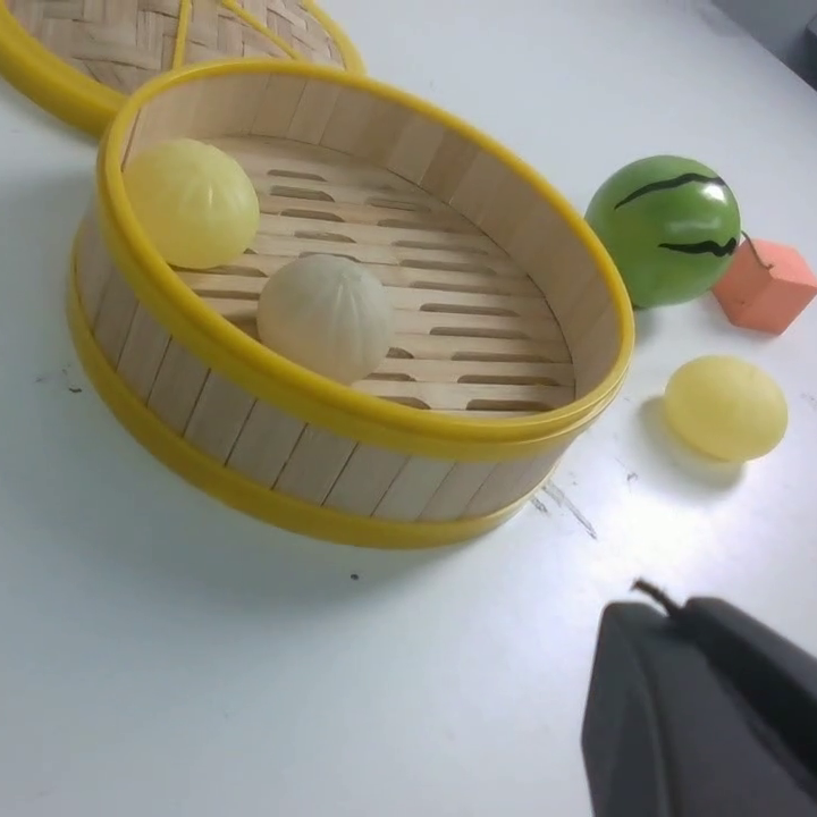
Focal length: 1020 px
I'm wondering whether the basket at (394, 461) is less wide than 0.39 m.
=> Yes.
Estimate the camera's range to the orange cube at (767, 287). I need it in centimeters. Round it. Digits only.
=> 56
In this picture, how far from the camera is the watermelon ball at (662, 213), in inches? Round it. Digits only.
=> 20
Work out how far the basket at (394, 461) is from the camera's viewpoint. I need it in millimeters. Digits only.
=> 344
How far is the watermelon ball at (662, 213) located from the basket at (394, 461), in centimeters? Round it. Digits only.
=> 25
